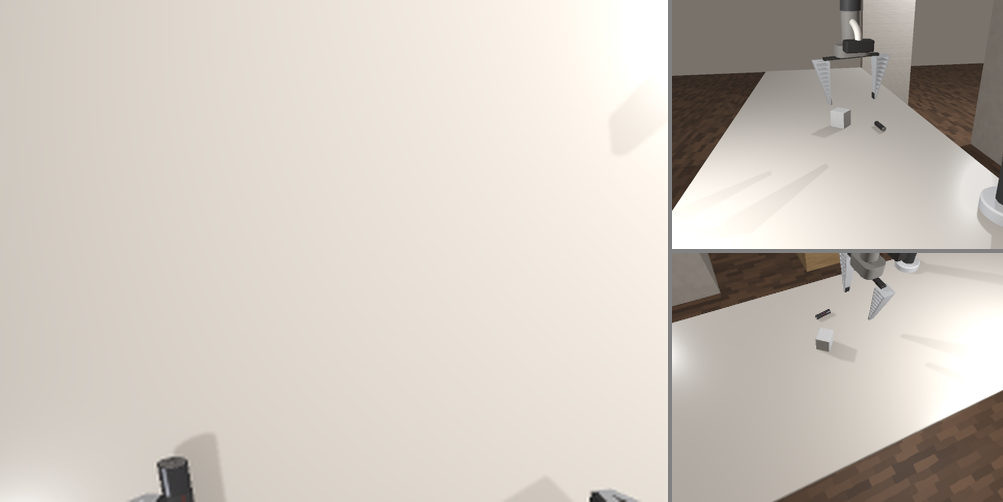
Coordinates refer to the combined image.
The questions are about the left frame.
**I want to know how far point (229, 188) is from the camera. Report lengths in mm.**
Estimated at 234 millimeters.

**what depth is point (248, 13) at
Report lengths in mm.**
Close to 230 millimeters.

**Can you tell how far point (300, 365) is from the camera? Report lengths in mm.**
Depth: 233 millimeters.

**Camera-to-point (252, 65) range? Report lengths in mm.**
231 millimeters from the camera.

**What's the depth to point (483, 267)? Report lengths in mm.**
About 220 millimeters.

